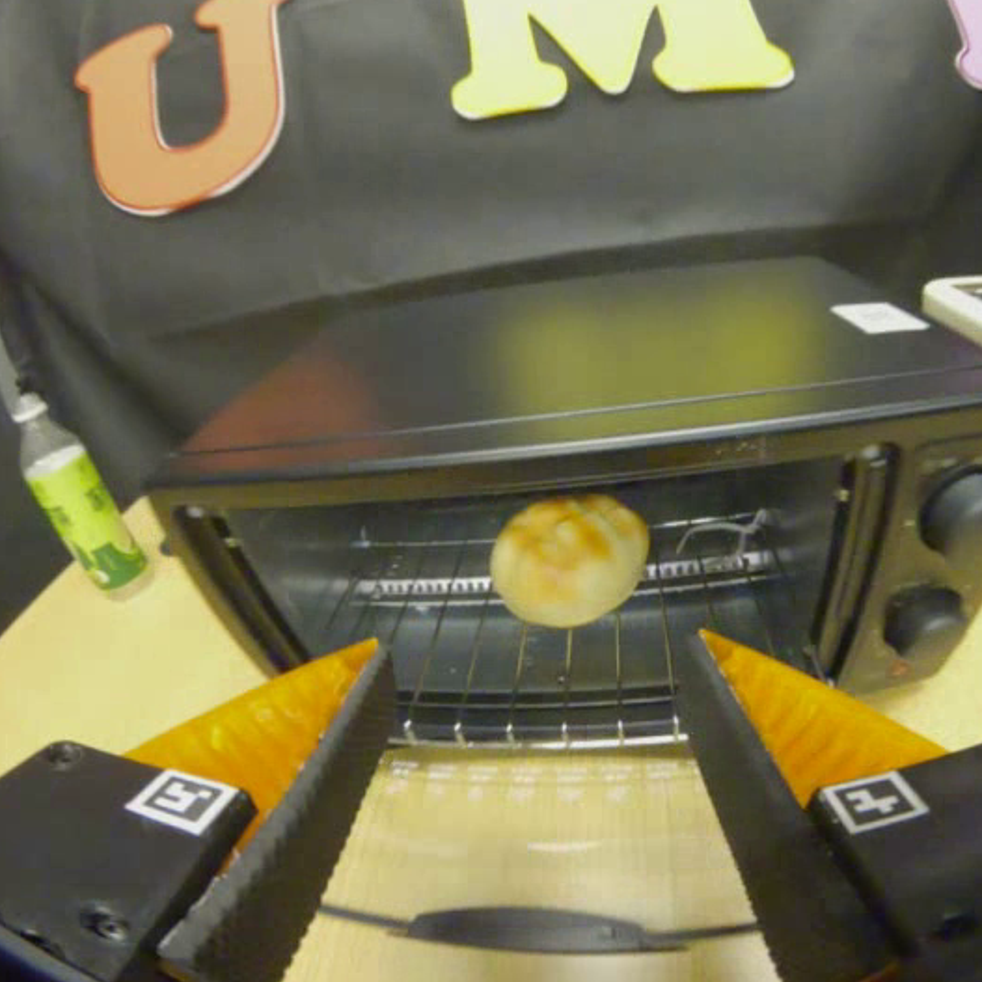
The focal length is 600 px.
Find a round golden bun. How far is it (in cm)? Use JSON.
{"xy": [569, 559], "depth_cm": 23.4}
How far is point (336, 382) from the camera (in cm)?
25.1
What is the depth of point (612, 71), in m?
0.492
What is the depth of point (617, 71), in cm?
49.1
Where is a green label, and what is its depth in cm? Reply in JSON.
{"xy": [81, 500], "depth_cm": 35.7}
